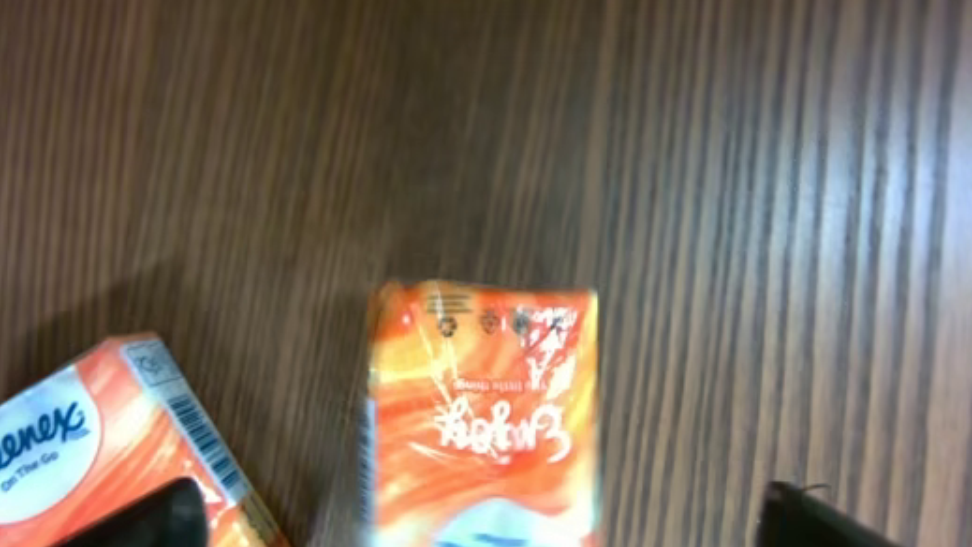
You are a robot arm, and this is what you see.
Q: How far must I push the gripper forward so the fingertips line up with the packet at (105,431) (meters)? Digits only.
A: 0.037
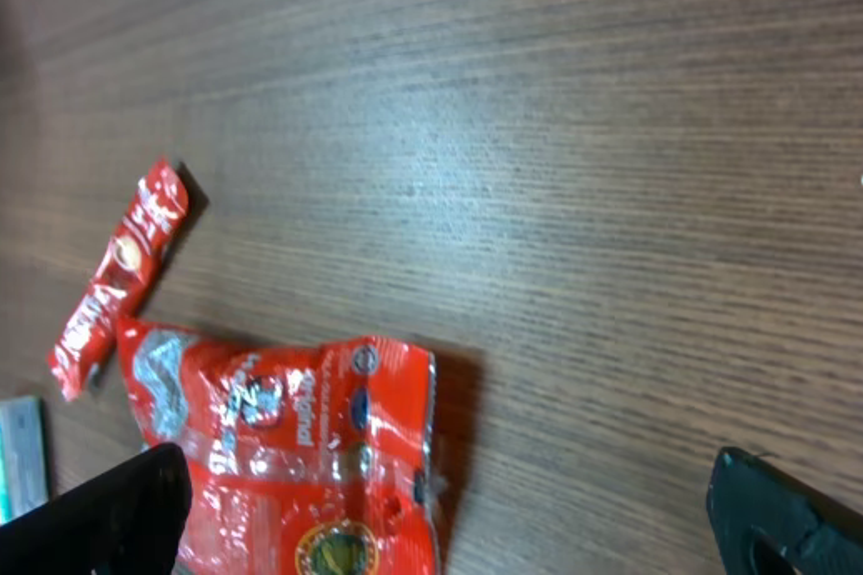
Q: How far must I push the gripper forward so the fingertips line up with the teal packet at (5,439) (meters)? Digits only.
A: 0.181
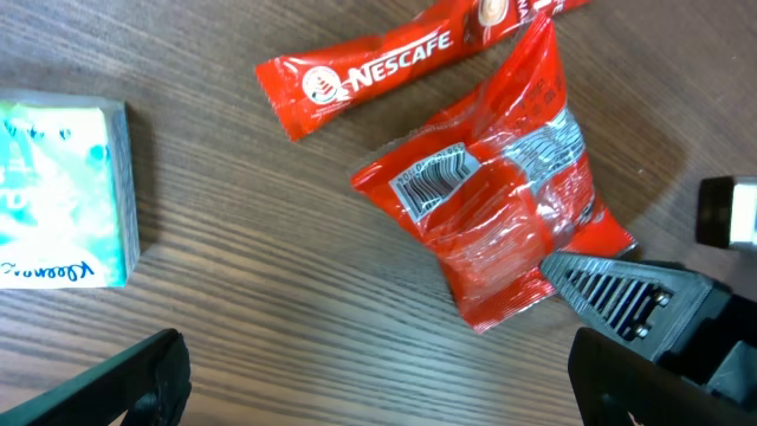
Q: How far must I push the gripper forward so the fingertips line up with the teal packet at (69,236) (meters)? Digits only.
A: 0.053
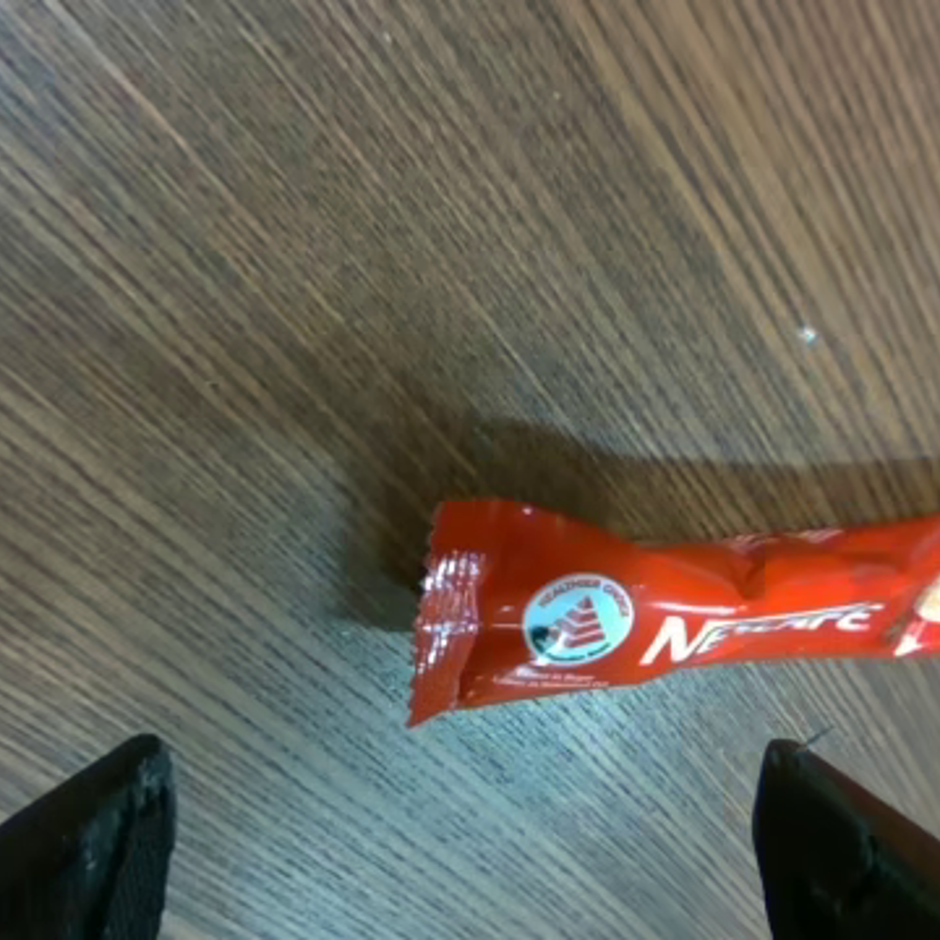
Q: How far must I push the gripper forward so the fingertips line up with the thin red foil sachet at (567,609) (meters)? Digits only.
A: 0.024
